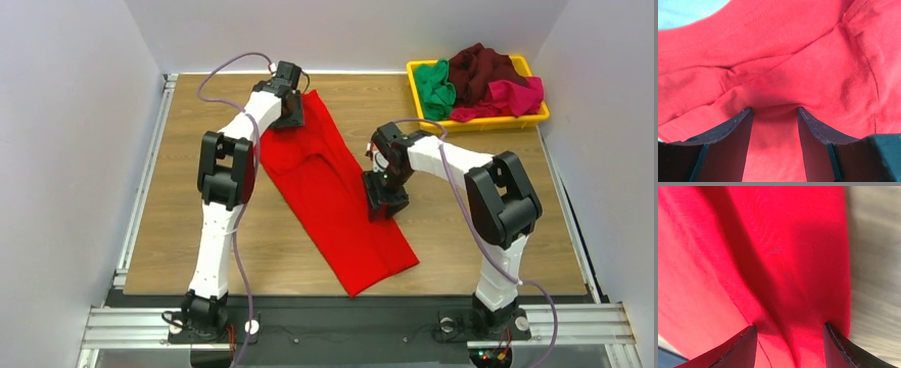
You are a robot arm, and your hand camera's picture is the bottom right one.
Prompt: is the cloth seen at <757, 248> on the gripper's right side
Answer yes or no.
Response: No

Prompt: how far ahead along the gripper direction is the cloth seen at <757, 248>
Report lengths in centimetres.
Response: 1.1

